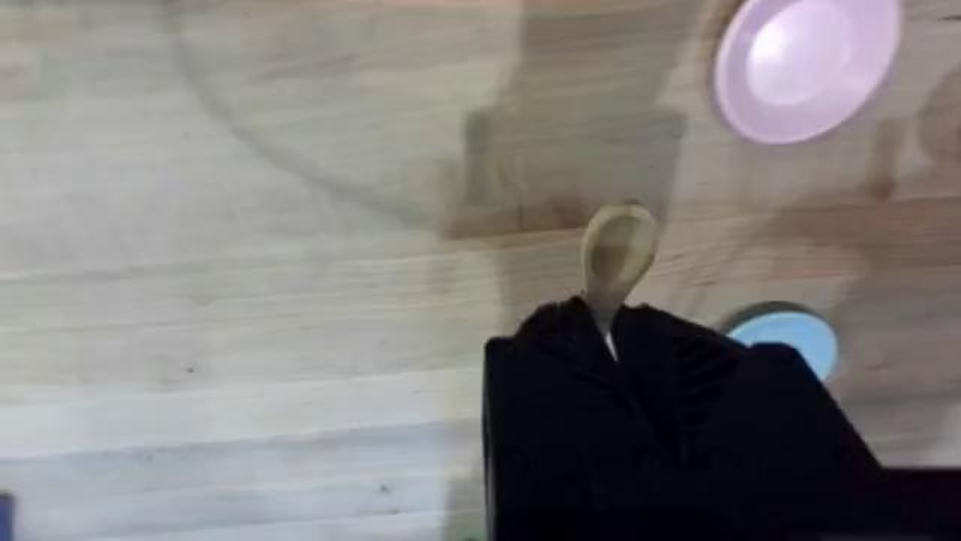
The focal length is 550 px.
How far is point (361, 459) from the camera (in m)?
0.391
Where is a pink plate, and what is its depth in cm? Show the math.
Location: (805, 54)
Opposite edges: (715, 72), (885, 72)
Apparent size = 885 − 715 = 170 px
True size ≈ 7.9 cm
Depth = focal length × true size ÷ apparent size = 550 × 7.9 ÷ 170 = 25.6 cm
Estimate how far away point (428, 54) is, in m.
0.254
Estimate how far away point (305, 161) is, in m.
0.279
